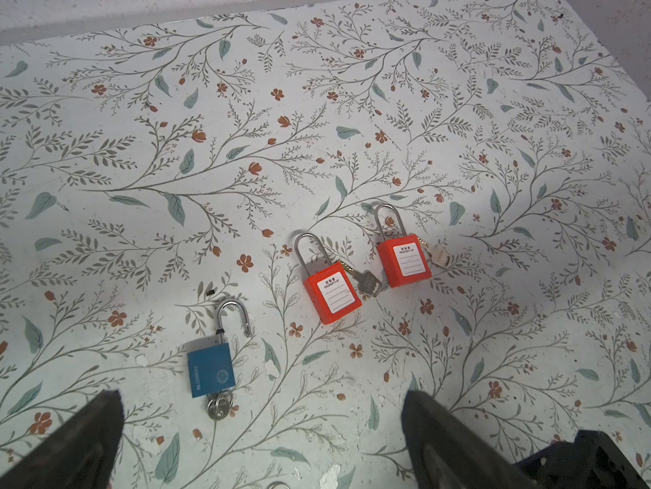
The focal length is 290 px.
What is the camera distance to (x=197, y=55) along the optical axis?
13.72 inches

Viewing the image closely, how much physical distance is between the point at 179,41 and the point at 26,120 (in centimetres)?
20.1

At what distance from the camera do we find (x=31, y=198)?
0.23 metres

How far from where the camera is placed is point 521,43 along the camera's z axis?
554 millimetres

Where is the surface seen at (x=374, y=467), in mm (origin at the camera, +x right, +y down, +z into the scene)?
(40, 183, 278)

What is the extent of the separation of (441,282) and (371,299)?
87mm

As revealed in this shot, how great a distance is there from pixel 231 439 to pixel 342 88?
0.40 metres

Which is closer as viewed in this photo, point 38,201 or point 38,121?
point 38,201

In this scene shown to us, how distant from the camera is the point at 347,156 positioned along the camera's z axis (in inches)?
14.74

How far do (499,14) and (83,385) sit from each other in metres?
0.76

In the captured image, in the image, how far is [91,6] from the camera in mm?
323

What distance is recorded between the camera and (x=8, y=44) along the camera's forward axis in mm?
270

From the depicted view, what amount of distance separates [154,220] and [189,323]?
0.10 metres

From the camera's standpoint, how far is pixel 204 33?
0.36 m

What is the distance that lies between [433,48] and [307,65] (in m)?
0.21

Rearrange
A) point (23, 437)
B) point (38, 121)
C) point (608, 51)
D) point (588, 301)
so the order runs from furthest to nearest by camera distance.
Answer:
point (608, 51) > point (588, 301) > point (38, 121) > point (23, 437)

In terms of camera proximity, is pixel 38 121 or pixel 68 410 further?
pixel 38 121

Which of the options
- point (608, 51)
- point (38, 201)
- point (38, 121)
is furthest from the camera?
point (608, 51)

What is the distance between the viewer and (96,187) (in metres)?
0.26

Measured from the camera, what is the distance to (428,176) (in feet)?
1.33

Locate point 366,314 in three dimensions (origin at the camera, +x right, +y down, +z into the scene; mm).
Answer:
(38, 67, 320)

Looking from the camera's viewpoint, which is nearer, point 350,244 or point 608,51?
point 350,244

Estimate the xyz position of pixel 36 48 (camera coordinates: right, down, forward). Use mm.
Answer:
(-336, -216, 278)
